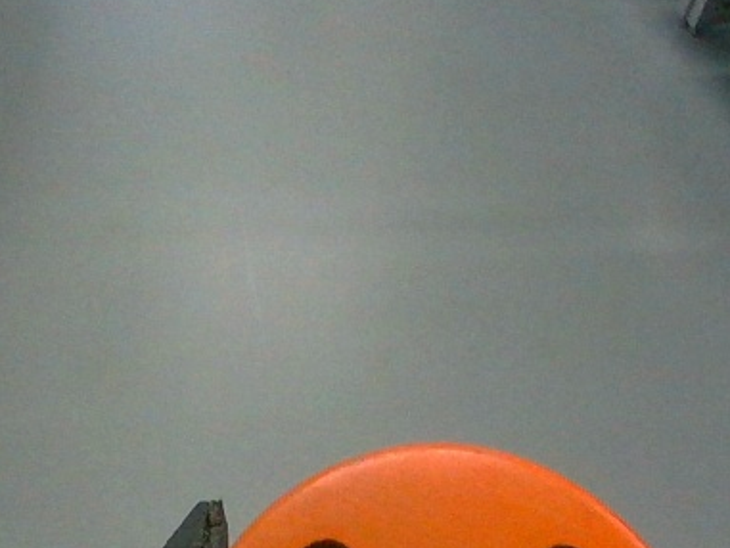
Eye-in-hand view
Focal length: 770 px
1. Does the gap between the lens and the spot at (x=550, y=533) exceed 10cm?
Nope
2. For this image, determine the depth of the spot at (x=368, y=462). (Unit: centimetres) Leave out the unit.
6.9
3. How much is the distance from the spot at (x=550, y=533) to the spot at (x=449, y=460)? (Unit: centimetres) Leave out the unit.
1.1
4. I want to know how far the spot at (x=432, y=510) is from the spot at (x=504, y=522). (Unit: centimetres) Leave out the unit.
0.6
5. What's the camera's distance to the spot at (x=280, y=529)? (Unit: centimetres) Leave out the unit.
6.6
